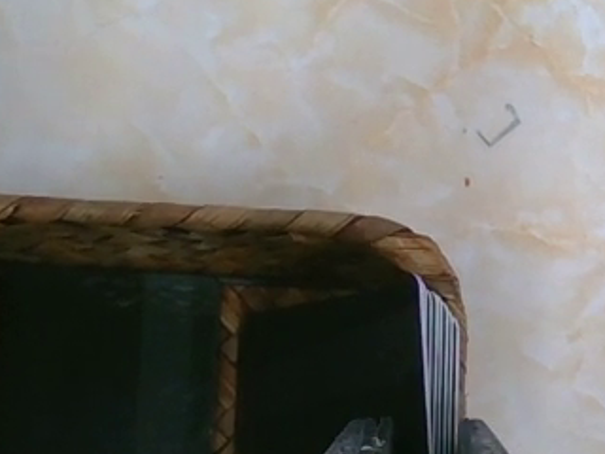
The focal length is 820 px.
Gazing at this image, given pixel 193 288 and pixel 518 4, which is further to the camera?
pixel 518 4

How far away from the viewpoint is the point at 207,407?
219 mm

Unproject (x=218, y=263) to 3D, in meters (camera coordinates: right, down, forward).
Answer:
(-0.019, 0.009, 0.202)

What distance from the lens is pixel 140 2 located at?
24.9cm

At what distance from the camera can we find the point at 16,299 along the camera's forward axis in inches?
8.73

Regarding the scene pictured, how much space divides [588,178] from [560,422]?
7.5 cm

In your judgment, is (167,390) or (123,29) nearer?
(167,390)

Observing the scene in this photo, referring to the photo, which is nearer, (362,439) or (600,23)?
(362,439)

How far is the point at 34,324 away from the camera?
0.725 feet

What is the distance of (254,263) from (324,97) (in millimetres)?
67

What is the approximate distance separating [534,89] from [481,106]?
0.060 feet

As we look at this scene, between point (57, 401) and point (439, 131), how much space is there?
12.9 centimetres

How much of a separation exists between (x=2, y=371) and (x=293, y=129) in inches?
3.96

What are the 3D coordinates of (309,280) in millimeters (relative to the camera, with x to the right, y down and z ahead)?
(2, 14, 213)

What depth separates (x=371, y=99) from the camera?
0.25 metres

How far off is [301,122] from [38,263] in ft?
0.26

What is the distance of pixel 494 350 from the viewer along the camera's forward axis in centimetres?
23.1

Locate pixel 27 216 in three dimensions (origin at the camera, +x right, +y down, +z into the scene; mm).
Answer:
(-47, -1, 154)

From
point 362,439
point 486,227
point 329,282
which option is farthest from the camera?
point 486,227

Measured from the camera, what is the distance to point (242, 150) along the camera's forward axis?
0.790ft

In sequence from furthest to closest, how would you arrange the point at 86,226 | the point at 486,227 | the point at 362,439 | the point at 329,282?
the point at 486,227, the point at 329,282, the point at 86,226, the point at 362,439

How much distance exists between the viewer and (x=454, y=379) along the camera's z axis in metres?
0.14

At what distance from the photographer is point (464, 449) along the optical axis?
12.7 centimetres
